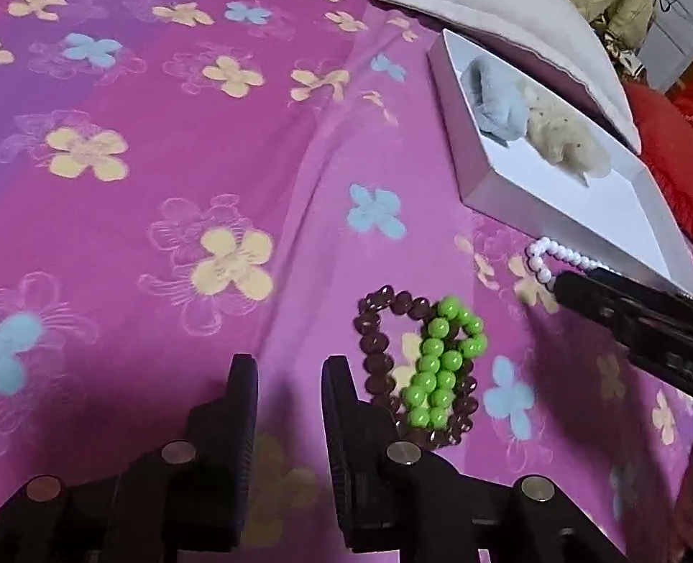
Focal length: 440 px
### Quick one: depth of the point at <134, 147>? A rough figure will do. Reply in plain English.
The photo places the point at <134, 147> at a depth of 182 mm.

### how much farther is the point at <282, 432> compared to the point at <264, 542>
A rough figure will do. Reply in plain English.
The additional distance from the camera to the point at <282, 432>, beyond the point at <264, 542>, is 23 mm.

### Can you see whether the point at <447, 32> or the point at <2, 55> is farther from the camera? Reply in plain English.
In this photo, of the point at <447, 32> and the point at <2, 55>, the more distant one is the point at <447, 32>.

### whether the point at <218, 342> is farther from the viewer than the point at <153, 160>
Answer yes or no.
no

